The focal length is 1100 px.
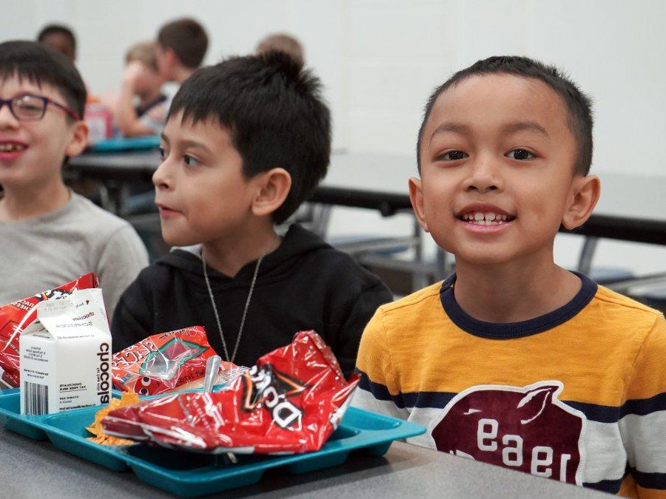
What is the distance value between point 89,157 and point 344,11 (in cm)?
208

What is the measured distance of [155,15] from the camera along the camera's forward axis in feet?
25.0

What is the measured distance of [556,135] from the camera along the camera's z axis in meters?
1.33

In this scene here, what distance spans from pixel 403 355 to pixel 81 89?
4.50ft

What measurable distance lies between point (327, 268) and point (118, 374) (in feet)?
2.33

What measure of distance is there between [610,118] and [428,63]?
3.93ft

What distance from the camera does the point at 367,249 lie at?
4.48 meters

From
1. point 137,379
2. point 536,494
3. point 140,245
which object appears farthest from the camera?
point 140,245

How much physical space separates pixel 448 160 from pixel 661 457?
435 millimetres

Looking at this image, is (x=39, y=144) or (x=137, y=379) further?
(x=39, y=144)

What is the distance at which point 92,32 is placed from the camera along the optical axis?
27.1 feet

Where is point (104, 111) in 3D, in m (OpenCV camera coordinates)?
(-1.19, -0.72, 5.74)

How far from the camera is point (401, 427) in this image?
40.6 inches

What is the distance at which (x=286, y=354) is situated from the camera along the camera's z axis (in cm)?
100

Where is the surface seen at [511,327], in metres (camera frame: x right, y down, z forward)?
(0.22, 0.10, 1.35)

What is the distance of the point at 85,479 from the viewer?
962 millimetres

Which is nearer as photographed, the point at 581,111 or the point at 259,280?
the point at 581,111

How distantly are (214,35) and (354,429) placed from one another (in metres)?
6.40

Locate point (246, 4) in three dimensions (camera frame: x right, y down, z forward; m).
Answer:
(-0.55, -1.56, 6.97)

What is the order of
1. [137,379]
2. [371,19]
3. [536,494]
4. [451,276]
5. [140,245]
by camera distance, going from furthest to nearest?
[371,19] → [140,245] → [451,276] → [137,379] → [536,494]

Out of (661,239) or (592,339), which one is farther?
(661,239)

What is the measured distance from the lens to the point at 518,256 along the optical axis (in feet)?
4.38

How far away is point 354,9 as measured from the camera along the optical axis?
6.28 m
